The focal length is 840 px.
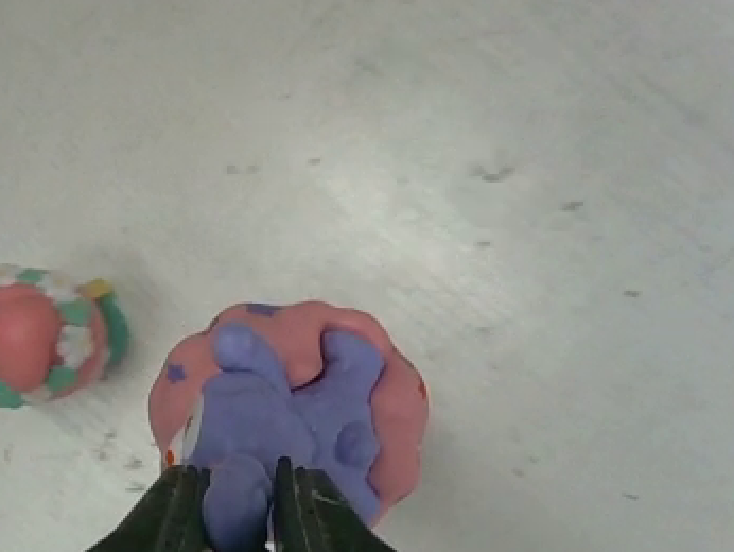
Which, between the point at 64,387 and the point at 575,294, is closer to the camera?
the point at 64,387

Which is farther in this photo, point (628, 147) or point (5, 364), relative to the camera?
point (628, 147)

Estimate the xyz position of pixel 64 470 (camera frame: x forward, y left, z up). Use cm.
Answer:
(25.9, 9.9, -6.3)

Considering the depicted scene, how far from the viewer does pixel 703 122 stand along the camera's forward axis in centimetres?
26.5

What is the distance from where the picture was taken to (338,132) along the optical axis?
0.266 m

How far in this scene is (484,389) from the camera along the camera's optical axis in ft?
0.851

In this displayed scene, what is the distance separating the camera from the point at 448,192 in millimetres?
265

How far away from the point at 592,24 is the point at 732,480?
14.1 cm

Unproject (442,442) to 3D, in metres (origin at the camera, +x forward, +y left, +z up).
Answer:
(0.258, -0.022, -0.051)

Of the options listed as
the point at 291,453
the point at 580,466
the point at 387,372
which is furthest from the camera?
the point at 580,466

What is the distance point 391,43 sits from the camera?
0.268 m

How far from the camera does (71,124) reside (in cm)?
26.8

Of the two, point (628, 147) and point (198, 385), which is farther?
point (628, 147)

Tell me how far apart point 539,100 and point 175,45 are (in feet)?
0.378

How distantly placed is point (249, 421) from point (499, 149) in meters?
0.140

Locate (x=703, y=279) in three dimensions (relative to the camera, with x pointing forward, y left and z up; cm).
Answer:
(26.1, -9.8, -0.2)

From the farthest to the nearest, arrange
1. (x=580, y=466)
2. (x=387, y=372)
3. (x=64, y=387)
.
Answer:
(x=580, y=466), (x=64, y=387), (x=387, y=372)

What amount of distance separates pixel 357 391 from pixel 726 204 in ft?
0.461

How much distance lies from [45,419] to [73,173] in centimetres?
8.2

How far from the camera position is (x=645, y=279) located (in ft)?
0.858

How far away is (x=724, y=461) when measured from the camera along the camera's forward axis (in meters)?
0.257

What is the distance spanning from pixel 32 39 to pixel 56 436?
13.2cm

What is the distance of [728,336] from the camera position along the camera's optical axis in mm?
260
